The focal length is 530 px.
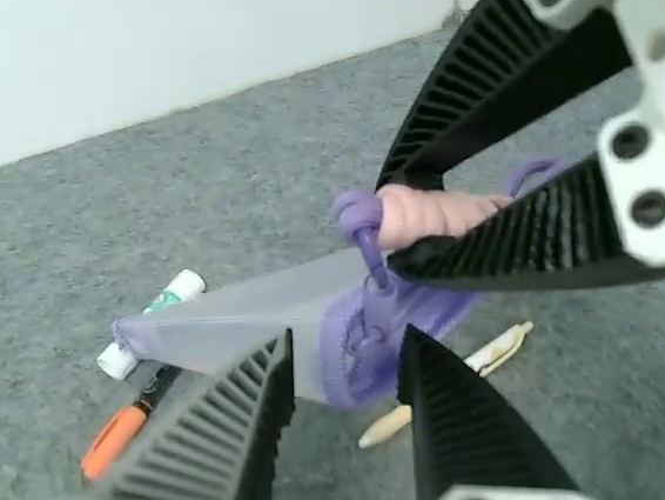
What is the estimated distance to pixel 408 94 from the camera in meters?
0.545

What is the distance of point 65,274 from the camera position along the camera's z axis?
1.229 feet

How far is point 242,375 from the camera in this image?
4.37 inches

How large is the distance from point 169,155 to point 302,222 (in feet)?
0.474

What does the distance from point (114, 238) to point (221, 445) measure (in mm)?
345

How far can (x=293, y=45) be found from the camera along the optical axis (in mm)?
543

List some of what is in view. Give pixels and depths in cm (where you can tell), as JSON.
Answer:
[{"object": "green label", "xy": [176, 293]}, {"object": "black barrel", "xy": [159, 385], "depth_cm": 31.0}, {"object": "purple zip band", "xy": [257, 319]}, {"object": "cream-coloured pen", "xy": [497, 348], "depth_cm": 33.3}]

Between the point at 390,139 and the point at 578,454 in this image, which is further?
the point at 390,139

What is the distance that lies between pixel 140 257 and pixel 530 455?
34.9 centimetres

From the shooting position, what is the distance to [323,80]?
55.8 cm

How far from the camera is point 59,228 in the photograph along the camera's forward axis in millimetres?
406

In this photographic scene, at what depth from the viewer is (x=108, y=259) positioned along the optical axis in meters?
0.386

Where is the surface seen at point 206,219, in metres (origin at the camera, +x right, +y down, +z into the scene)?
(-0.099, -0.024, 0.417)

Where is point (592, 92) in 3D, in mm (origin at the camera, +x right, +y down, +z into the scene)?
(274, -166, 562)

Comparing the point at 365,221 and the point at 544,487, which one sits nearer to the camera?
the point at 544,487

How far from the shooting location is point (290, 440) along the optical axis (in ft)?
0.975

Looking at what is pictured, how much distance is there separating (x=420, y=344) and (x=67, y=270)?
329 mm

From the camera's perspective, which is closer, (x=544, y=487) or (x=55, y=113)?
(x=544, y=487)
